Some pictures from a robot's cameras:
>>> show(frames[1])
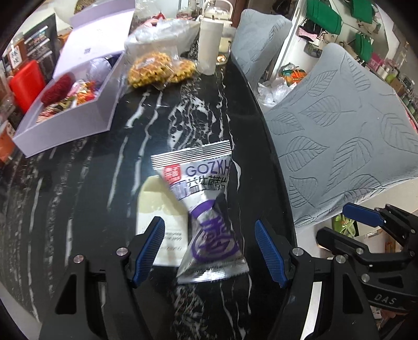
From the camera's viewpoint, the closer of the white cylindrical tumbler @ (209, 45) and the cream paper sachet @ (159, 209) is the cream paper sachet.
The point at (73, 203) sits 14.5 centimetres from the camera.
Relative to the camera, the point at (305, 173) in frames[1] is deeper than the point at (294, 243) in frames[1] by 19.2 centimetres.
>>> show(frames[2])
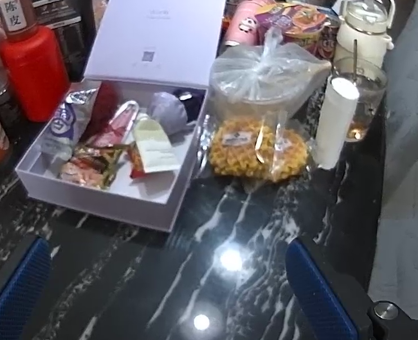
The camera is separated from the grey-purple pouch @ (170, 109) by 48.8 centimetres.
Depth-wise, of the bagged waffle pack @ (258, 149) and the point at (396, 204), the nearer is the bagged waffle pack @ (258, 149).
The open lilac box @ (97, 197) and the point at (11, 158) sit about 22.0 centimetres from each other.
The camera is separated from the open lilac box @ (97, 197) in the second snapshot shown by 40.6 centimetres.
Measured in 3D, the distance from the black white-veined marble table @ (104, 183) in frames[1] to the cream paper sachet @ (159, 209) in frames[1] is 8.4 centimetres.
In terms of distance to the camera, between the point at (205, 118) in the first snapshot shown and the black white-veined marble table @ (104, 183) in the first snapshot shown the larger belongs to the point at (205, 118) in the first snapshot shown.
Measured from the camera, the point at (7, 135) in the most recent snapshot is 51.9 centimetres away.
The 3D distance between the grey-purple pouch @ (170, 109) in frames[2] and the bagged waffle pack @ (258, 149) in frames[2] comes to 13.8 centimetres.
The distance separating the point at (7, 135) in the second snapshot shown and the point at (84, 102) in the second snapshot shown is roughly 18.3 centimetres.
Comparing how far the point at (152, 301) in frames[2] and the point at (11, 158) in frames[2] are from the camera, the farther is the point at (11, 158) in frames[2].
